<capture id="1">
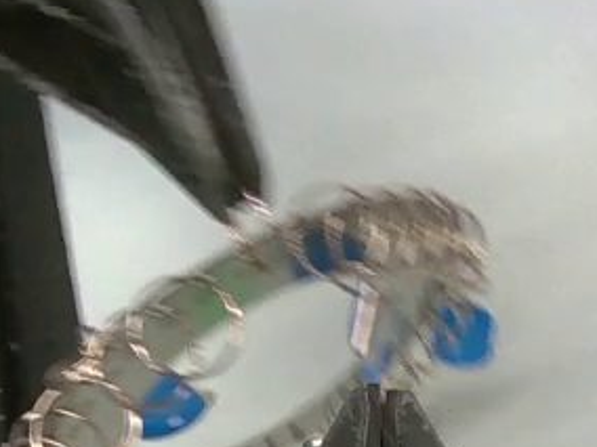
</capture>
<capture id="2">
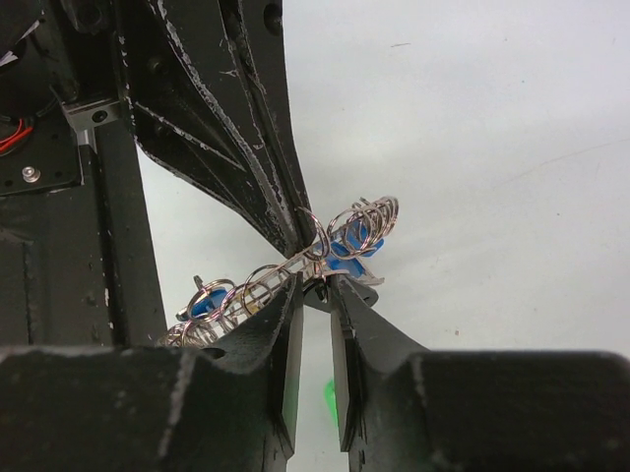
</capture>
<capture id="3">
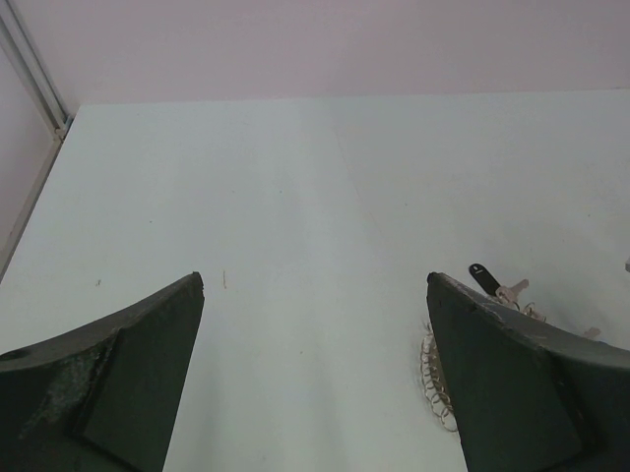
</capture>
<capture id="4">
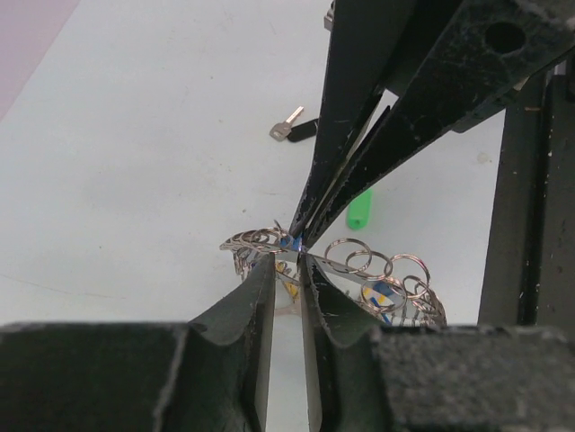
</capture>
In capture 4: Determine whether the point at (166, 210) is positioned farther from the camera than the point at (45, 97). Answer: Nope
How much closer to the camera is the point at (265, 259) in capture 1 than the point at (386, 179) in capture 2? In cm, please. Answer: 21.8 cm
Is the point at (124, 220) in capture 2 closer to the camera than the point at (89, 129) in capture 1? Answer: Yep
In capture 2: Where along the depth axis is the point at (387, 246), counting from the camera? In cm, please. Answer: Around 37.7 cm
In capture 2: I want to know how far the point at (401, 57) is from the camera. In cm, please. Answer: Around 45.8 cm
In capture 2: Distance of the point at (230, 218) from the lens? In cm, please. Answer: Around 36.4 cm
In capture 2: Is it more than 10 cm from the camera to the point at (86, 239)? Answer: Yep
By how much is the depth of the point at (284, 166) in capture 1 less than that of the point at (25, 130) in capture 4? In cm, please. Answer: 7.3 cm
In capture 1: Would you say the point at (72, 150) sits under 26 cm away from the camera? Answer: Nope
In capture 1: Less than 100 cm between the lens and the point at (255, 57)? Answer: Yep
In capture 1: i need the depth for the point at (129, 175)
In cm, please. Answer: Around 45.2 cm
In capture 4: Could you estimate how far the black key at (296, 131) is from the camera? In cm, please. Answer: Around 41.1 cm
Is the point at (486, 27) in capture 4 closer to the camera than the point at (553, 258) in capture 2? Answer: Yep
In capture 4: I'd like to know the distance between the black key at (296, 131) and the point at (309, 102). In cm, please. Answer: Around 4.7 cm
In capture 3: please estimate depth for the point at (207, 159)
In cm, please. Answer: Around 57.7 cm
